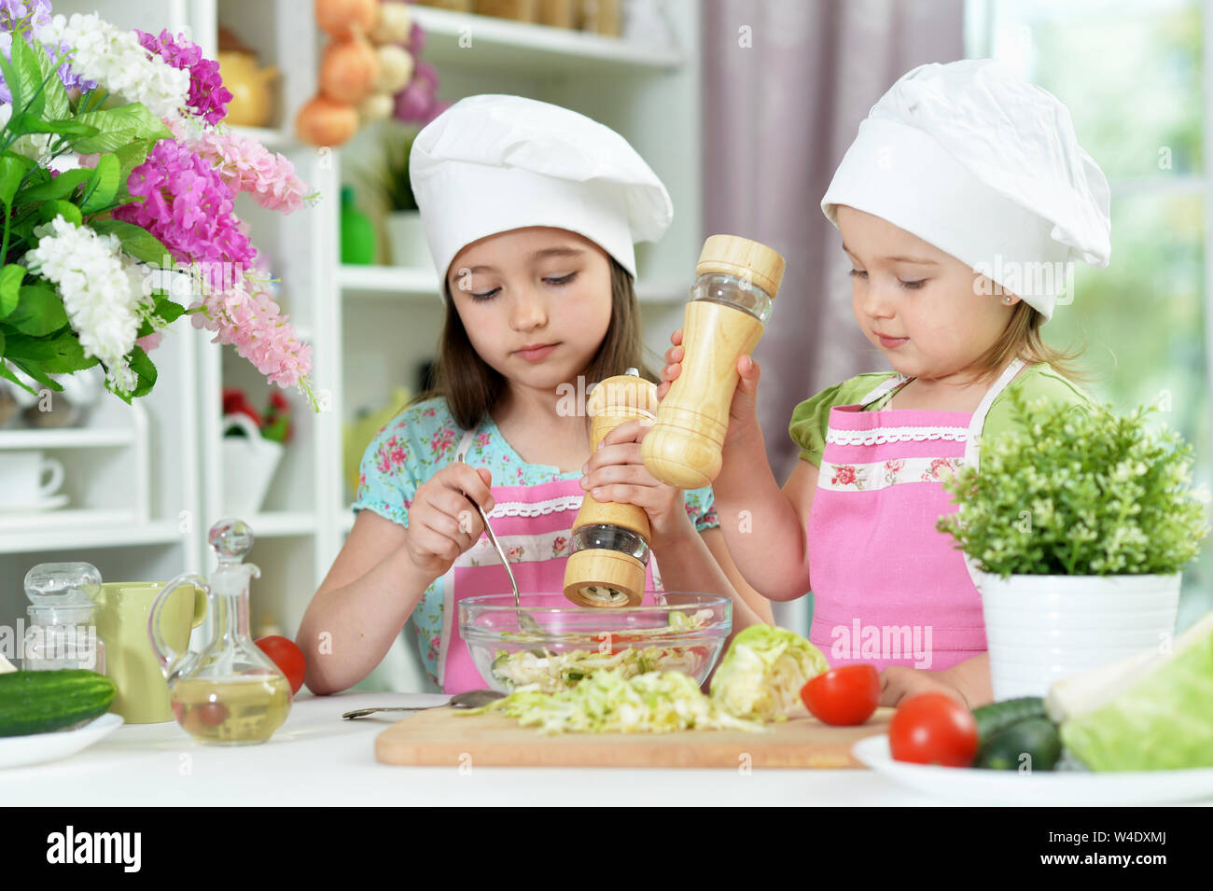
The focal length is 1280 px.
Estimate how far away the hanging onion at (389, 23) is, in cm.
240.0
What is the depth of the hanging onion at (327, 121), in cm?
233.6
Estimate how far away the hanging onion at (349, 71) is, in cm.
233.8
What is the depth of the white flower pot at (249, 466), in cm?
234.4
